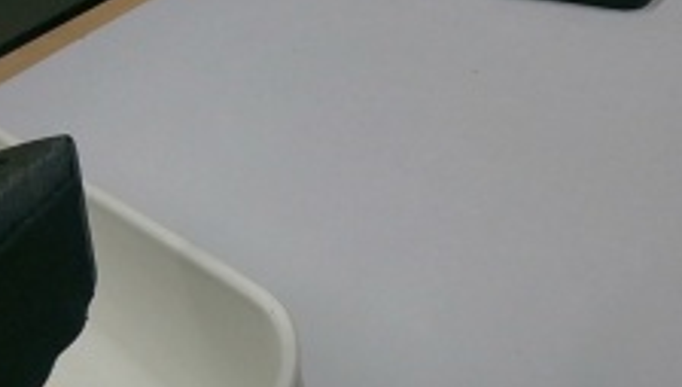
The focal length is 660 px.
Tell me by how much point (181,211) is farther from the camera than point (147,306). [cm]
13.0
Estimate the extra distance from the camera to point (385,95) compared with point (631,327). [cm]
13.4
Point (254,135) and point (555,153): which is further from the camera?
point (254,135)
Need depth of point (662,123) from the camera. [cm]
28.2
